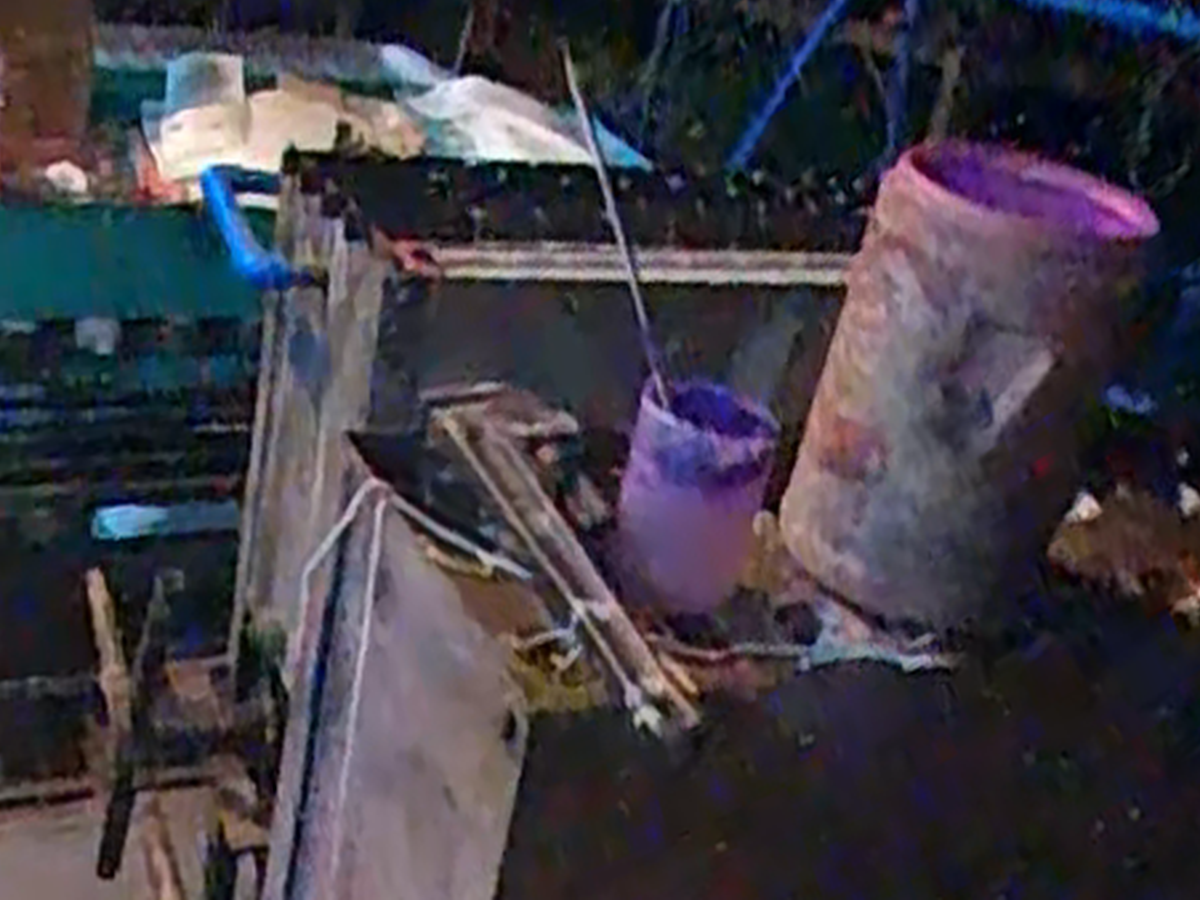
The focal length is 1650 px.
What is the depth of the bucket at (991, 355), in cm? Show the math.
Endpoints: (1036, 153), (882, 619)
Physical size ≈ 24.9 cm
Apparent size = sqrt((1036 - 882)^2 + (619 - 153)^2) = 491 px
Distance = focal length * physical size / apparent size = 1650 * 24.9 / 491 = 83.7 cm
